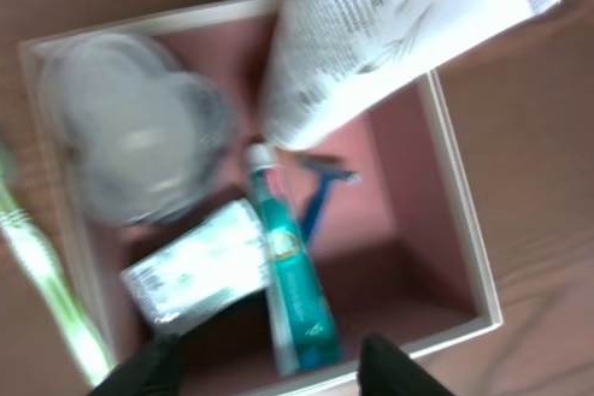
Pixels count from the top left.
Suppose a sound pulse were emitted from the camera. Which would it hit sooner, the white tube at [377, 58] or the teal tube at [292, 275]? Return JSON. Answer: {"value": "the white tube"}
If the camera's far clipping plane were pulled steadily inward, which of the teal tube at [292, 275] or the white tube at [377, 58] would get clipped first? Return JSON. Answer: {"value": "the teal tube"}
